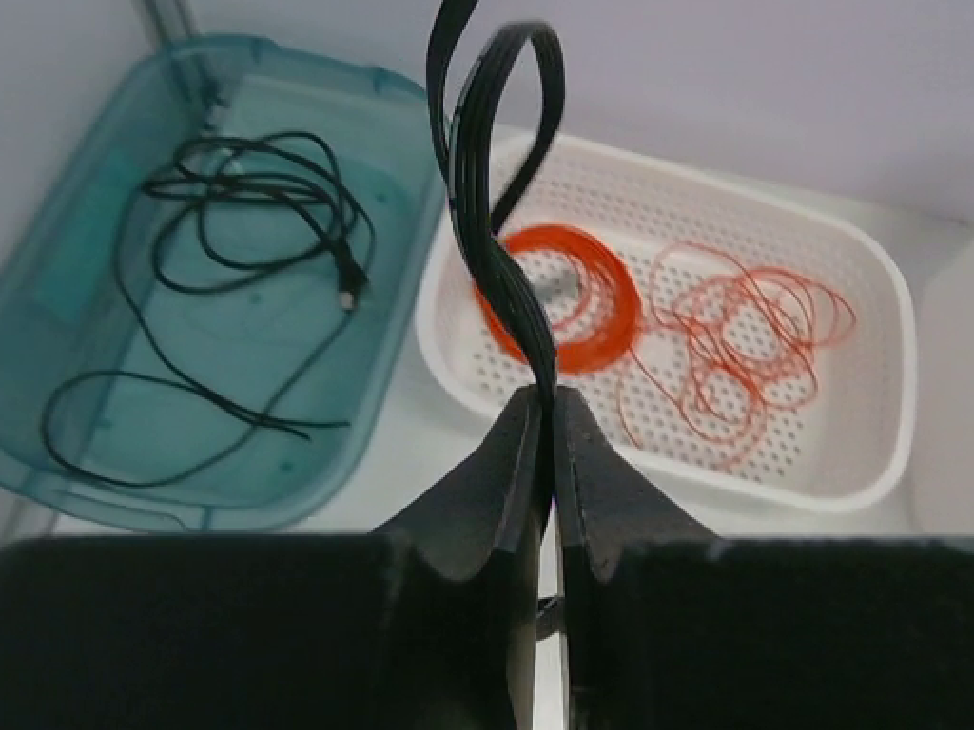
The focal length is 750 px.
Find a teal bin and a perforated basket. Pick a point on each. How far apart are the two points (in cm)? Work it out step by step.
Teal bin: at (54, 322), depth ≈ 49.4 cm
Perforated basket: at (832, 455), depth ≈ 57.4 cm
Difference across the image ≈ 55.8 cm
Depth difference = 57.4 − 49.4 = 8.0 cm
Straight-line distance = √(difference across the image² + depth difference²) = √(55.8² + 8.0²) = 56.4 cm
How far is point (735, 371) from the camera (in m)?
0.61
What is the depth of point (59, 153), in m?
0.51
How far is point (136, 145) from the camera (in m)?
0.55
